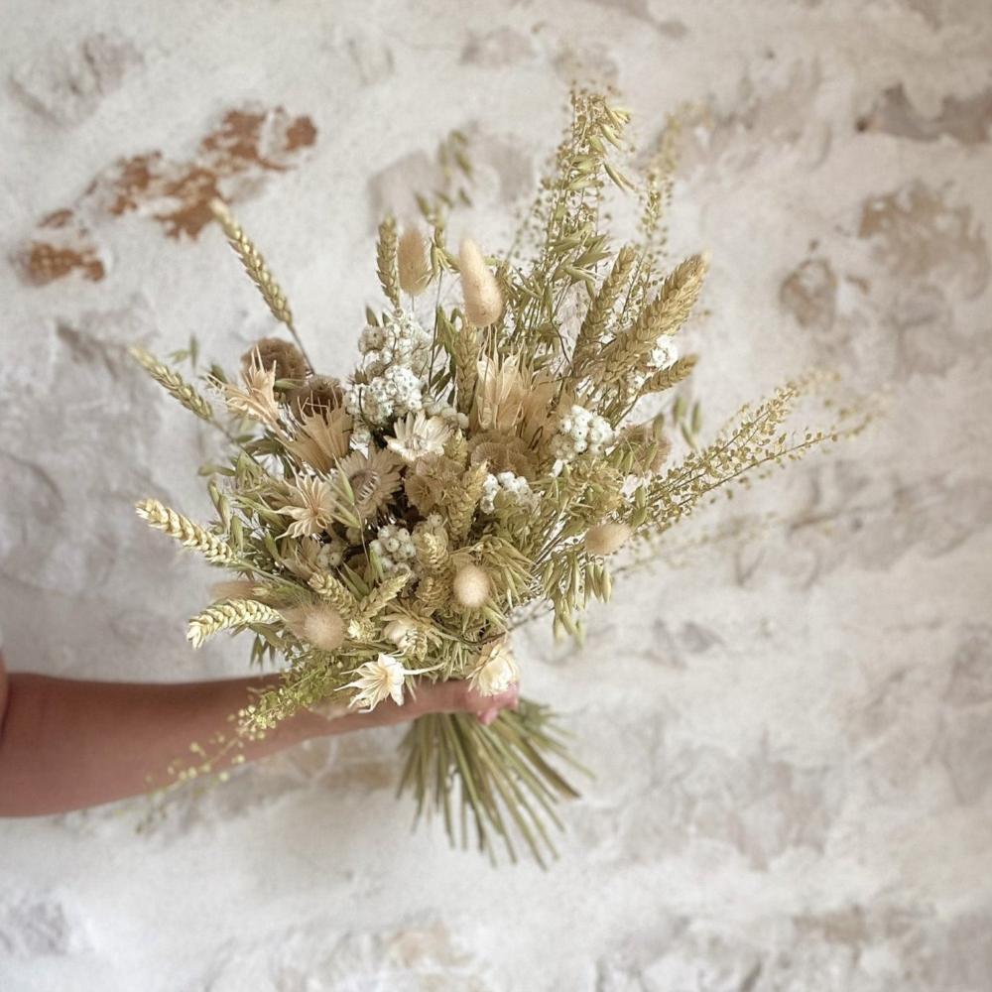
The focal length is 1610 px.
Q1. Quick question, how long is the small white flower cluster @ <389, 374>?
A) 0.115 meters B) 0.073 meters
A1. B

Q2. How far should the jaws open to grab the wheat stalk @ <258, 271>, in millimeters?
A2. 11 millimeters

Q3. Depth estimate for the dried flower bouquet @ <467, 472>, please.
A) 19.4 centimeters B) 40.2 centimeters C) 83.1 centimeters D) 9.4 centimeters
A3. C

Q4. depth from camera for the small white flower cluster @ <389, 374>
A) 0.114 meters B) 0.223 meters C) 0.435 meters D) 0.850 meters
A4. D

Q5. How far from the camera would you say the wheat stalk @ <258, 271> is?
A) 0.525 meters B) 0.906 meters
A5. B

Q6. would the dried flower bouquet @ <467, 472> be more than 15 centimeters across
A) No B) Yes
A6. B

